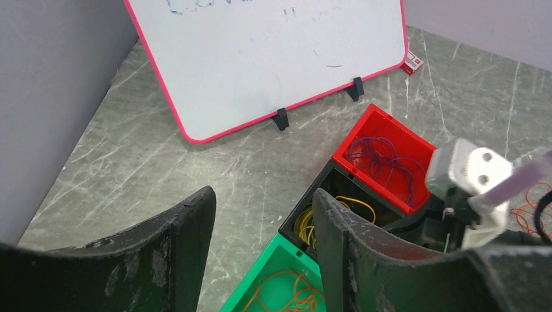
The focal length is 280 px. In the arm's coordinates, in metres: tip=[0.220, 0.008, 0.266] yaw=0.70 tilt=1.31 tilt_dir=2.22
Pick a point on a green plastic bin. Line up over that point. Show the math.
Green plastic bin: at (280, 257)
Where the gripper would land: (236, 246)
Offset right in the image ≈ 0.054 m
Offset up in the image ≈ -0.014 m
Image right, in the arm's axes = (cos(yaw), sin(yaw)) = (cos(0.70), sin(0.70)) = (0.765, 0.644)
Image up, in the arm's axes = (-sin(yaw), cos(yaw)) = (-0.644, 0.765)
Move = offset right * image right + offset up * image up = 0.054 * (0.765, 0.644) + (-0.014) * (-0.644, 0.765) = (0.050, 0.024) m
New position = tip + move = (0.220, 0.008) + (0.050, 0.024) = (0.270, 0.032) m
Distance to move = sqrt(0.050^2 + 0.024^2) = 0.055 m
Already lined up (within 0.02 m)? 0.055 >= 0.02, so no
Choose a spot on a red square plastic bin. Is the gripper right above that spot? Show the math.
Red square plastic bin: at (394, 177)
Where the gripper would land: (236, 246)
Offset right in the image ≈ 0.251 m
Offset up in the image ≈ 0.117 m
Image right, in the arm's axes = (cos(yaw), sin(yaw)) = (cos(0.70), sin(0.70)) = (0.765, 0.644)
Image up, in the arm's axes = (-sin(yaw), cos(yaw)) = (-0.644, 0.765)
Move = offset right * image right + offset up * image up = 0.251 * (0.765, 0.644) + 0.117 * (-0.644, 0.765) = (0.117, 0.251) m
New position = tip + move = (0.220, 0.008) + (0.117, 0.251) = (0.337, 0.259) m
Distance to move = sqrt(0.117^2 + 0.251^2) = 0.277 m
Lined up (within 0.02 m)? 0.277 >= 0.02, so no
